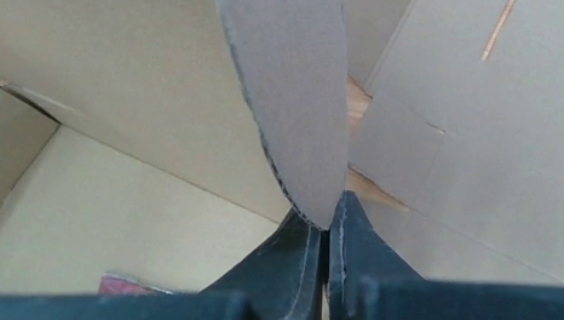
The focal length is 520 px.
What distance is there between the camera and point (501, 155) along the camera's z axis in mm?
334

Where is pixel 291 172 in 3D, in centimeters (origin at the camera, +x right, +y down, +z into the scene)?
(0.2, 0.2, 10.1)

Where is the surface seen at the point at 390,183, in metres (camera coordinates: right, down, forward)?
(0.073, 0.016, 0.344)

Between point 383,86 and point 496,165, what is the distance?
0.10 m

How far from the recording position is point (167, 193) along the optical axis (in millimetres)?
375

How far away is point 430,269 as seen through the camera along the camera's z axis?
0.33 meters

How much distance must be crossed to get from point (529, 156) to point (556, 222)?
0.148 ft

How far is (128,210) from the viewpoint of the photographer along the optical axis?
0.38 metres

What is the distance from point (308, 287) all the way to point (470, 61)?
1.048 feet

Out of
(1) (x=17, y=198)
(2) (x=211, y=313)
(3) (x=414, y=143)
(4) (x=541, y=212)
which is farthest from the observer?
(1) (x=17, y=198)

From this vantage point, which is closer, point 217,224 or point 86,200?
point 217,224

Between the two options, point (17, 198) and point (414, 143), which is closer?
point (414, 143)

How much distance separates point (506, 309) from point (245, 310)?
0.02m

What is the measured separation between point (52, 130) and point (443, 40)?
0.30m

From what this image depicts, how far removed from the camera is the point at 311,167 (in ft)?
0.36

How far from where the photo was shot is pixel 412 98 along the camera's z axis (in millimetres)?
359

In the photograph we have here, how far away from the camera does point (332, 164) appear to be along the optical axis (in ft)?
0.39

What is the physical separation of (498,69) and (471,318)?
358 mm

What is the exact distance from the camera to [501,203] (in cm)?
32.5

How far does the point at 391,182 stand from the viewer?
0.34 m

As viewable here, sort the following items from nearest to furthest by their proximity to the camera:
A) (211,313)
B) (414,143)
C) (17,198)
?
(211,313) → (414,143) → (17,198)

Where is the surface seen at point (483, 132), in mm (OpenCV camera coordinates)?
(137, -19, 341)

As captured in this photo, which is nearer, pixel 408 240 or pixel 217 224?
pixel 408 240
